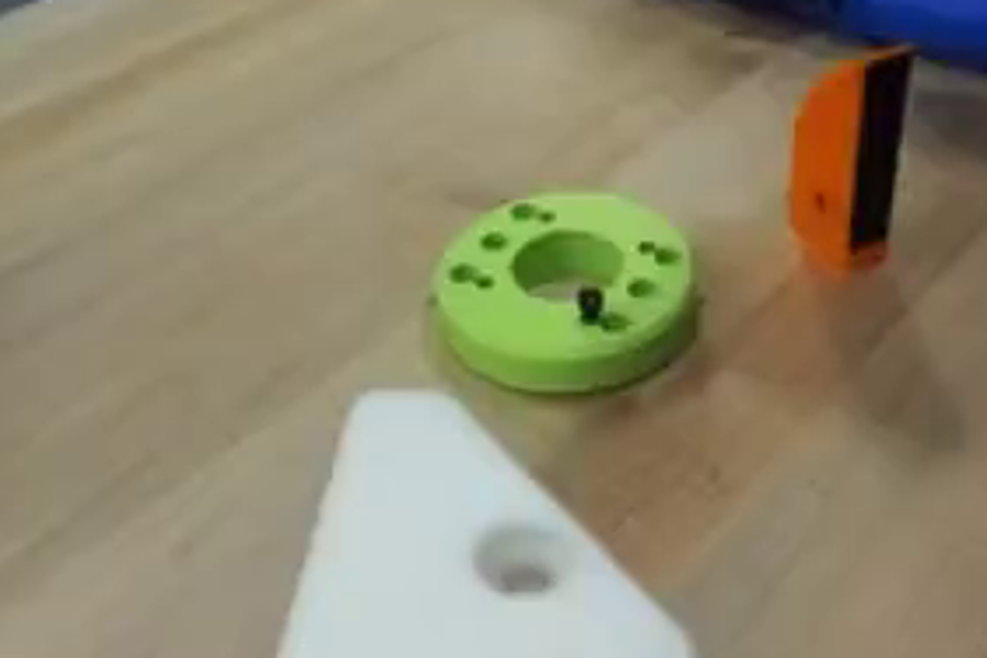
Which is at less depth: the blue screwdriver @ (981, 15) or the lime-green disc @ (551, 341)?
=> the lime-green disc
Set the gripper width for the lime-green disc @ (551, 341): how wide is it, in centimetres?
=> 8.5 centimetres
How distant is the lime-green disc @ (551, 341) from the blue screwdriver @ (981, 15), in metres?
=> 0.259 metres
